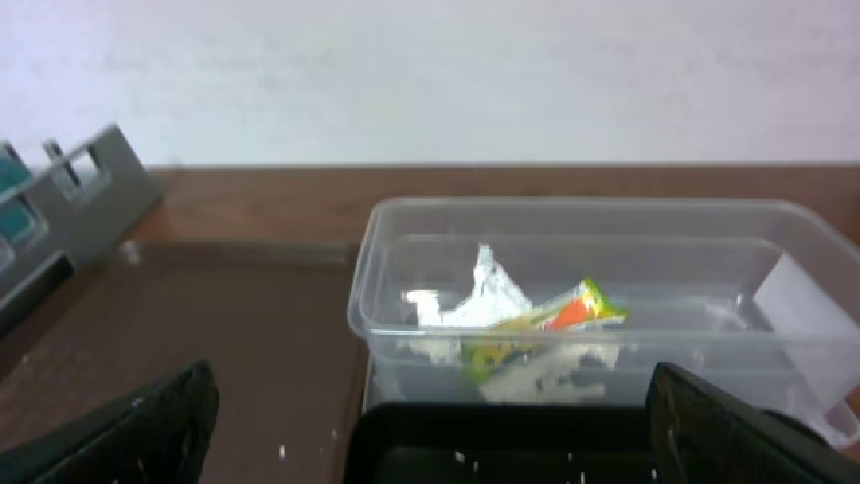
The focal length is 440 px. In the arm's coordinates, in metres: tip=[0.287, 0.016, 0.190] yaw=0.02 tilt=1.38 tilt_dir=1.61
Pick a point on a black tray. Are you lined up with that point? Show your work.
Black tray: pixel (444, 430)
Spot straight below the gripper: below the image
Offset right in the image ≈ -0.001 m
Offset up in the image ≈ 0.098 m
Image right, in the arm's axes = (cos(yaw), sin(yaw)) = (cos(0.02), sin(0.02)) = (1.000, 0.020)
Image up, in the arm's axes = (-sin(yaw), cos(yaw)) = (-0.020, 1.000)
Move = offset right * image right + offset up * image up = -0.001 * (1.000, 0.020) + 0.098 * (-0.020, 1.000) = (-0.003, 0.098) m
Target = tip + move = (0.287, 0.016) + (-0.003, 0.098) = (0.284, 0.114) m
Length of the move = sqrt((-0.003)^2 + 0.098^2) = 0.098 m
Lined up (within 0.02 m)? 0.098 >= 0.02, so no
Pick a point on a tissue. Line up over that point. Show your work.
Tissue: pixel (487, 285)
Spot straight below the gripper: below the image
Offset right in the image ≈ 0.037 m
Offset up in the image ≈ 0.214 m
Image right, in the arm's axes = (cos(yaw), sin(yaw)) = (cos(0.02), sin(0.02)) = (1.000, 0.020)
Image up, in the arm's axes = (-sin(yaw), cos(yaw)) = (-0.020, 1.000)
Move = offset right * image right + offset up * image up = 0.037 * (1.000, 0.020) + 0.214 * (-0.020, 1.000) = (0.033, 0.215) m
Target = tip + move = (0.287, 0.016) + (0.033, 0.215) = (0.320, 0.231) m
Length of the move = sqrt(0.033^2 + 0.215^2) = 0.218 m
Already lined up (within 0.02 m)? 0.218 >= 0.02, so no
